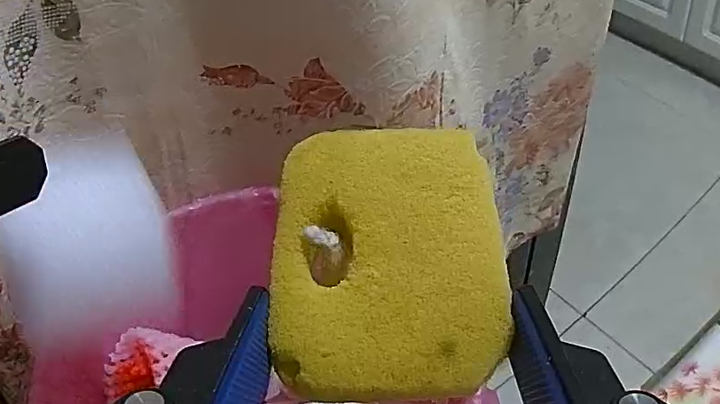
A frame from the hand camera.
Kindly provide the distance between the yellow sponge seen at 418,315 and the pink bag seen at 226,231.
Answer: Close to 25.0 cm.
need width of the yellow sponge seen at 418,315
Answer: Probably around 5.1 cm.
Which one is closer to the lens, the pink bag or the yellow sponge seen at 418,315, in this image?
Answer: The yellow sponge sits closer.
